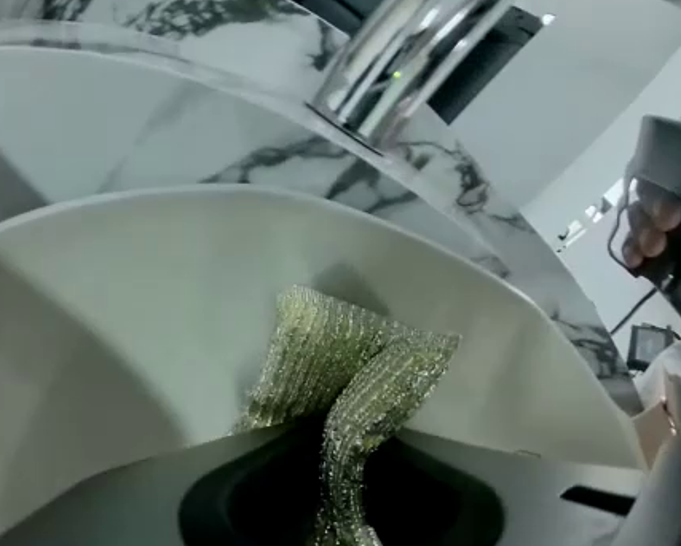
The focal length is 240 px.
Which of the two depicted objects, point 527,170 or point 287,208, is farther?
point 527,170

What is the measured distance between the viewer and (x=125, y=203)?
0.06 meters

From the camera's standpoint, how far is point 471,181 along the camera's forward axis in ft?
0.70

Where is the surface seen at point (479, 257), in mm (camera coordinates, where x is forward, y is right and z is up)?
(164, 101, 13)

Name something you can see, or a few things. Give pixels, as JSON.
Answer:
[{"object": "chrome faucet", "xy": [433, 13]}, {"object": "greenish metallic mesh scrubber", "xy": [345, 371]}]

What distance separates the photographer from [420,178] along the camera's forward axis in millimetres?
196

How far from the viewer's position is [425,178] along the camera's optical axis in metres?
0.20

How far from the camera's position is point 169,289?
0.07 m

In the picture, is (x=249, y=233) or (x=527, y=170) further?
(x=527, y=170)

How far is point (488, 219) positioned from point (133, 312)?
298 mm

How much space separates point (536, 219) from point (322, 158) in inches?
17.00

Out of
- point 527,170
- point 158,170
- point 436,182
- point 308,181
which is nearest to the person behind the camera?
point 158,170

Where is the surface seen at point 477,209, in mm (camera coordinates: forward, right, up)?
(247, 150, 72)

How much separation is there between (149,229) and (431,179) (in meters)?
0.20

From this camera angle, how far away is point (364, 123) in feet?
0.32

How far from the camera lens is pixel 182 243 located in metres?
0.07

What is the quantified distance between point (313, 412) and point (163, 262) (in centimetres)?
7.8

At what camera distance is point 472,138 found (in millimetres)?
408
